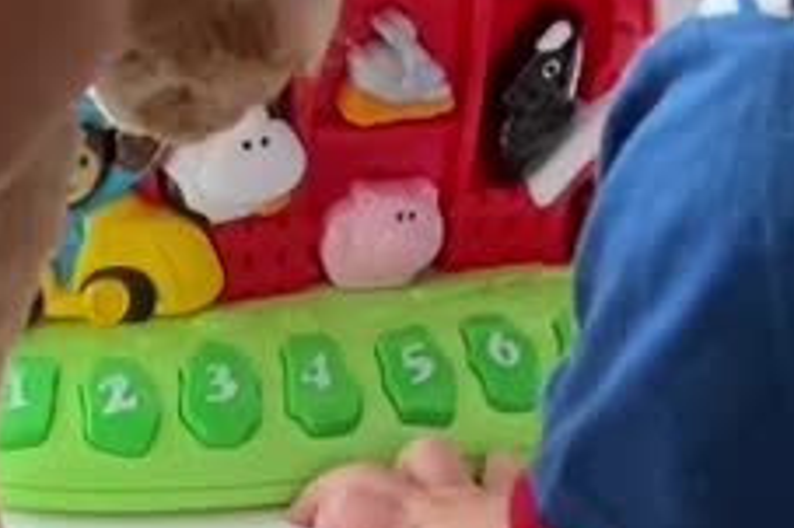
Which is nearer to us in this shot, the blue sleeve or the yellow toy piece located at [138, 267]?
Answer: blue sleeve
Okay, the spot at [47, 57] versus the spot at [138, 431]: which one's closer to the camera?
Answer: spot at [47, 57]
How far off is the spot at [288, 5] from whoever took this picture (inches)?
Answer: 30.2
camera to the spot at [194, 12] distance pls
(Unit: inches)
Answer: 29.9
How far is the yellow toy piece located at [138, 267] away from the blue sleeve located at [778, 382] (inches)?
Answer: 14.1
